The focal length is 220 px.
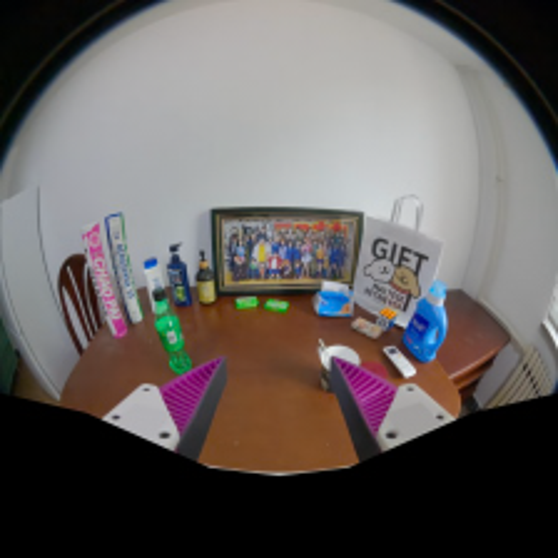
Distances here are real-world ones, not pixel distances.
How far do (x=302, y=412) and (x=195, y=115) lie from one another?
3.457ft

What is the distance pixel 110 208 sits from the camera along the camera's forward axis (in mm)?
739

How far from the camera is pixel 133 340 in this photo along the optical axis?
593 millimetres

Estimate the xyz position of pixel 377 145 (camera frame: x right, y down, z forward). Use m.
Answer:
(0.436, -0.590, 0.763)

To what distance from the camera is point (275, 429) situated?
1.259 ft

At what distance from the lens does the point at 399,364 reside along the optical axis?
20.46 inches

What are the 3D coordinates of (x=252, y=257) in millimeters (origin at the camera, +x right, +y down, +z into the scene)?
(-105, -81, 859)

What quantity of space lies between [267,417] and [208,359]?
9.65 inches

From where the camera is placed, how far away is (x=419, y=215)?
0.573 m

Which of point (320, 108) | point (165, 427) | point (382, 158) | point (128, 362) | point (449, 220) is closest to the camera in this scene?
point (165, 427)

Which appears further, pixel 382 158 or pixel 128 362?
pixel 382 158

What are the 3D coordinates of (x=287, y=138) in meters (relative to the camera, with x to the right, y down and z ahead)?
(0.033, -0.552, 0.731)

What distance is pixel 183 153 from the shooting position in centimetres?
70.4

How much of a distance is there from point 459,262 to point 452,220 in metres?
0.328

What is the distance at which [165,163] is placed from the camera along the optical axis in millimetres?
708

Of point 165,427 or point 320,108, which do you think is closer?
point 165,427

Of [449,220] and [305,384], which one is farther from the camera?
[449,220]

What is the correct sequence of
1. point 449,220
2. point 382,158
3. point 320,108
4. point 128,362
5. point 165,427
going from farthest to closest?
point 449,220 → point 382,158 → point 320,108 → point 128,362 → point 165,427

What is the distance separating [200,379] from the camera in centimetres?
11.8

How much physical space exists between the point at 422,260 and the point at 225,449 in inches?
29.50

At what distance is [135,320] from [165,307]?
376 mm

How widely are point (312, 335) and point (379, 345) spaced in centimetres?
22.8

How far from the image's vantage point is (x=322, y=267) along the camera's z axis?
905 millimetres
